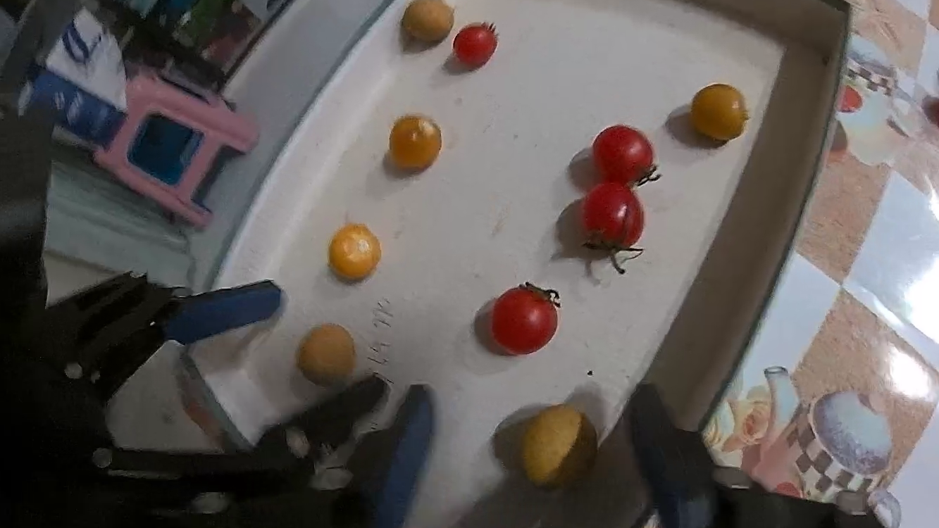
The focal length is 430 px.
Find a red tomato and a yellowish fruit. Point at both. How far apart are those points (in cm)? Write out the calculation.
Red tomato: at (525, 319), depth ≈ 13.8 cm
Yellowish fruit: at (558, 444), depth ≈ 12.6 cm
Difference across the image ≈ 3.9 cm
Depth difference = 13.8 − 12.6 = 1.2 cm
Distance = √(difference across the image² + depth difference²) = √(3.9² + 1.2²) = 4.1 cm
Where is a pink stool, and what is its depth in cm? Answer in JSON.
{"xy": [175, 143], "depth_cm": 96.5}
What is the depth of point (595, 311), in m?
0.151
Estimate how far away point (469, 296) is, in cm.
16.4
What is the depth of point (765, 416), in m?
0.131
